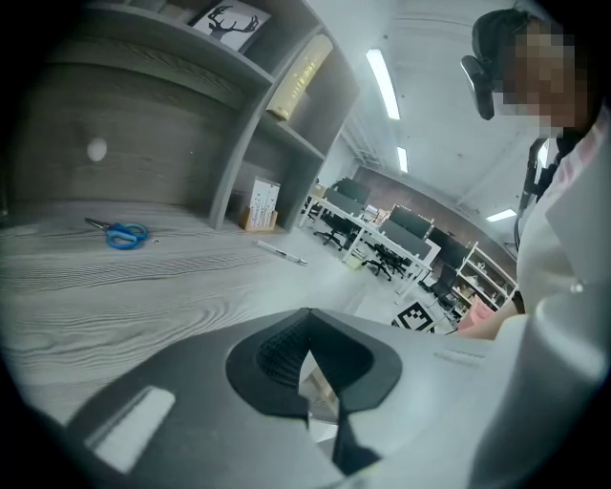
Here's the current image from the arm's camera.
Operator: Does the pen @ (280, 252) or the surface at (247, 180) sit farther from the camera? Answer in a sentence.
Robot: Of the pen @ (280, 252) and the surface at (247, 180), the more distant from the viewpoint is the surface at (247, 180).
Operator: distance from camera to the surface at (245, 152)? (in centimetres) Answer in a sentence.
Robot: The z-distance from the camera to the surface at (245, 152) is 36.3 cm.
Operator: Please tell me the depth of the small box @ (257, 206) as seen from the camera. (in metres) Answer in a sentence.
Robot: The small box @ (257, 206) has a depth from the camera of 0.377 m.
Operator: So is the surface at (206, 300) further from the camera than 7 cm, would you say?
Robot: Yes.
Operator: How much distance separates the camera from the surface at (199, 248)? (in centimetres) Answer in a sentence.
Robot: Relative to the camera, the surface at (199, 248) sits at a depth of 22.4 cm.
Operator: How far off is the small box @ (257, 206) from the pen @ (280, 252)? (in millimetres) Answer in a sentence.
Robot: The distance separating the pen @ (280, 252) and the small box @ (257, 206) is roughly 145 mm.
